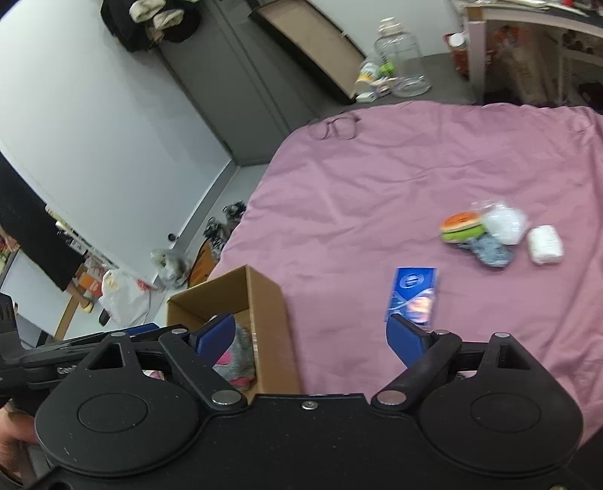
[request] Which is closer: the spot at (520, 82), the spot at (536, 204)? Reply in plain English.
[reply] Depth-wise, of the spot at (520, 82) and the spot at (536, 204), the nearer is the spot at (536, 204).
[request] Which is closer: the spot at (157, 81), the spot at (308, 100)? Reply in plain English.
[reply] Depth-wise, of the spot at (157, 81) and the spot at (308, 100), the nearer is the spot at (308, 100).
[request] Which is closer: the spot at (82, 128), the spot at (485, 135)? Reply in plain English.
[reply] Depth-wise, of the spot at (82, 128) and the spot at (485, 135), the nearer is the spot at (485, 135).
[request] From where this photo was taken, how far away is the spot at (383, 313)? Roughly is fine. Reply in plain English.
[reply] Along the camera's viewing axis, the spot at (383, 313) is 336 mm out.
